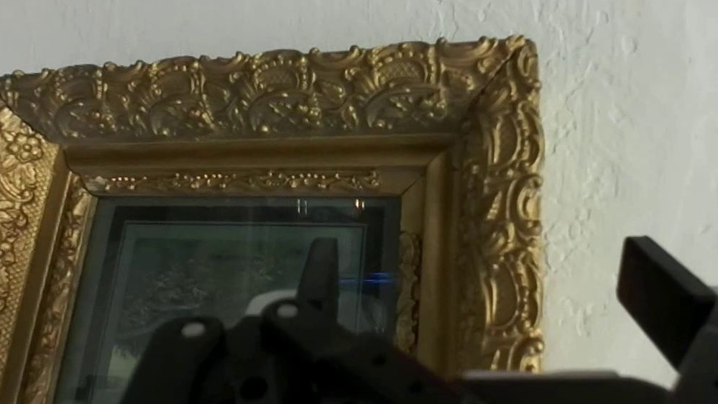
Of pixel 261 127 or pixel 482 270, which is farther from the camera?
pixel 261 127

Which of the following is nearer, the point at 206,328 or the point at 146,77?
the point at 206,328

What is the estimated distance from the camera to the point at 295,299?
12.0 cm

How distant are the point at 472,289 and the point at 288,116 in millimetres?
118

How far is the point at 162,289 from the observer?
281 mm

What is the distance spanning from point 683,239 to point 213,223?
22.6 cm

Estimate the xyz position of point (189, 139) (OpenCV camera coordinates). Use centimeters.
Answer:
(-8.7, -3.2, 27.5)

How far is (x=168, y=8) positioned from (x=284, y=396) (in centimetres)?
29.2

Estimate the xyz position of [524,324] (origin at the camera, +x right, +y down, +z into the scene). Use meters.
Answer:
(0.059, 0.044, 0.187)

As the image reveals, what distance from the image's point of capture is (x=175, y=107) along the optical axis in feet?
0.878

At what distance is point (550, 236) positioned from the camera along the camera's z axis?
0.243 metres

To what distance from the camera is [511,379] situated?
0.313 feet

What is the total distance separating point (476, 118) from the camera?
22.1 cm

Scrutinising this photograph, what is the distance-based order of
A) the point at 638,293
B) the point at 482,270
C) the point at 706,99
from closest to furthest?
the point at 638,293
the point at 482,270
the point at 706,99

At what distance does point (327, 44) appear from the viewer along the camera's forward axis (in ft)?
0.976

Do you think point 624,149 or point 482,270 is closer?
point 482,270

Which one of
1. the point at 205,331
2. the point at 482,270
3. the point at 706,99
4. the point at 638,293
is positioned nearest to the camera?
the point at 205,331

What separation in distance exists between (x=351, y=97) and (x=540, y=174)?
91 mm

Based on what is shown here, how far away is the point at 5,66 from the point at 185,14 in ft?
0.461

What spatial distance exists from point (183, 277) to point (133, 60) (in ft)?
0.489

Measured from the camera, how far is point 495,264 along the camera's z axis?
0.197 m

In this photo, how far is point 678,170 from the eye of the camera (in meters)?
0.233

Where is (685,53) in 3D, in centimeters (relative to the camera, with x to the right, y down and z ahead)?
(15.5, -7.1, 24.2)
